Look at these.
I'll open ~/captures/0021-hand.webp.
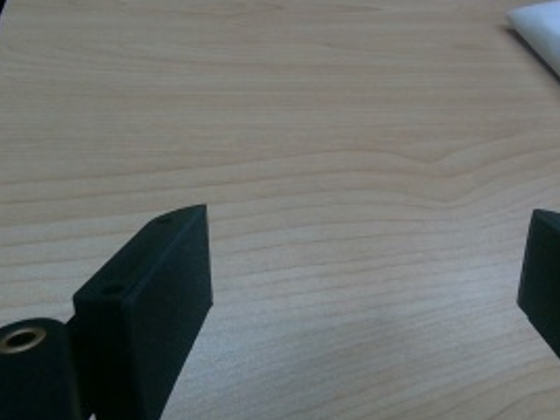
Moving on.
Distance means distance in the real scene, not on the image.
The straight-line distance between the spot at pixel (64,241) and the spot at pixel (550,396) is seventeen centimetres.
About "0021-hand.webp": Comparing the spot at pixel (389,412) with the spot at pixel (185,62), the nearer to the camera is the spot at pixel (389,412).
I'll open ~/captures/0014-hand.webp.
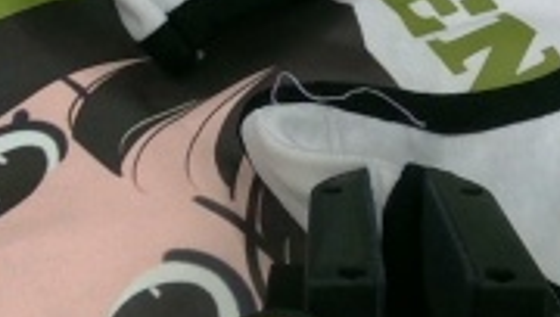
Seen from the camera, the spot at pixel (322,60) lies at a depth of fourteen centimetres.
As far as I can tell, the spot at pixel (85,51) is fifteen centimetres from the camera.
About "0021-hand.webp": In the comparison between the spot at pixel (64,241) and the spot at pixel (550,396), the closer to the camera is the spot at pixel (550,396).
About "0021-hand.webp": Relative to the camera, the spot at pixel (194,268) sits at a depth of nine centimetres.
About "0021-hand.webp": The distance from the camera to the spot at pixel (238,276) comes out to sixteen centimetres.
